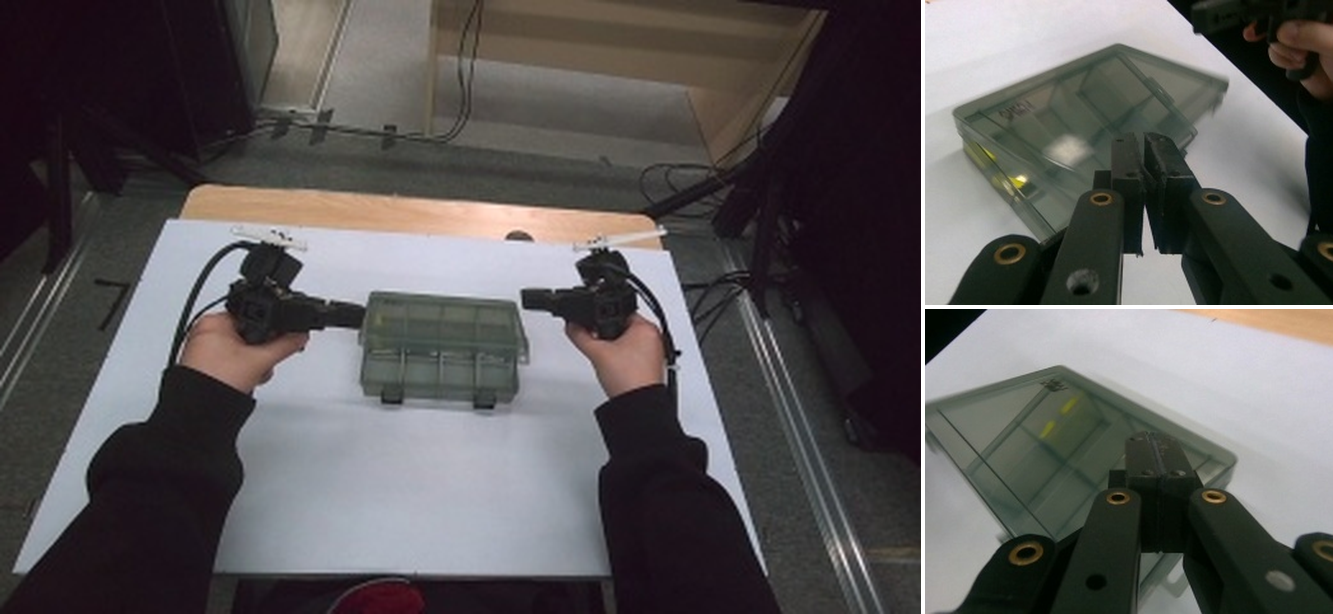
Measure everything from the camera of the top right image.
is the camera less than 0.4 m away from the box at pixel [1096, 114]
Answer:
Yep
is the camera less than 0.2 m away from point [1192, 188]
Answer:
Yep
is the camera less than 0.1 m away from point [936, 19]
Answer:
Nope
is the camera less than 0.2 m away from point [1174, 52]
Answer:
Nope
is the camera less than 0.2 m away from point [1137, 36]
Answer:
Nope
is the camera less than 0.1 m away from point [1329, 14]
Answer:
Nope
